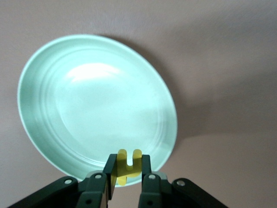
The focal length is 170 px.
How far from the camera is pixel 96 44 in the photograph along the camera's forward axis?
0.573ft

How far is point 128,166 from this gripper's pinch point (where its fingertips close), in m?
0.013

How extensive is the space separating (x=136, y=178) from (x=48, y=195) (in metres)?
0.141

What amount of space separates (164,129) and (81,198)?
13.0 centimetres

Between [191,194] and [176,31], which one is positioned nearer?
[191,194]

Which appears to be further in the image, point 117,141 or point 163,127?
point 117,141

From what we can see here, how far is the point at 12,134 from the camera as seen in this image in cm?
26.8

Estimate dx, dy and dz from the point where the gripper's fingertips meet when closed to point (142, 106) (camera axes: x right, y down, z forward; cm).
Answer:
(1.3, -6.2, 4.2)

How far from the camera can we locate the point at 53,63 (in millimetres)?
200

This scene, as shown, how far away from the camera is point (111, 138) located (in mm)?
232

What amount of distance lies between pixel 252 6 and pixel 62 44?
0.623ft

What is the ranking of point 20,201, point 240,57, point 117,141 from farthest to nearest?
point 117,141, point 240,57, point 20,201

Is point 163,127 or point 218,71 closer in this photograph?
point 218,71

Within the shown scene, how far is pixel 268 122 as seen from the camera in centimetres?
19.1

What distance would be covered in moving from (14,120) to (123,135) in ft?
0.571

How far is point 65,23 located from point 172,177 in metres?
0.244

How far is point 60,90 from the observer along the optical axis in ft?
0.719

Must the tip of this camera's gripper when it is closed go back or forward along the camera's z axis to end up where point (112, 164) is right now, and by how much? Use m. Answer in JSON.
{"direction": "back", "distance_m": 0.026}

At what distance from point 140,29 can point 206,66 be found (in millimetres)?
82

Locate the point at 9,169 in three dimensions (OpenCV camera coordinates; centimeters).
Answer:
(-23.6, 11.5, 30.1)

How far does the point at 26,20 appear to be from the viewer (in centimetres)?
19.6

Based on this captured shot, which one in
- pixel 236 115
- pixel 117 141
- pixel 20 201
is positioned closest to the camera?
pixel 20 201

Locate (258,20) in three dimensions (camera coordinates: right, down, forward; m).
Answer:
(0.113, -0.081, 0.158)

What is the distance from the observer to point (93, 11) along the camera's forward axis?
7.09 inches

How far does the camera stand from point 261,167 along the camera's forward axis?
0.214 meters

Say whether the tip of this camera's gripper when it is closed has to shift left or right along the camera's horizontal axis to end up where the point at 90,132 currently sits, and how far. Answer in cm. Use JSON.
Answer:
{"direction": "left", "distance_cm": 5.9}

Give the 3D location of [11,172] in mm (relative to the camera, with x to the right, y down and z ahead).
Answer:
(-233, 120, 302)
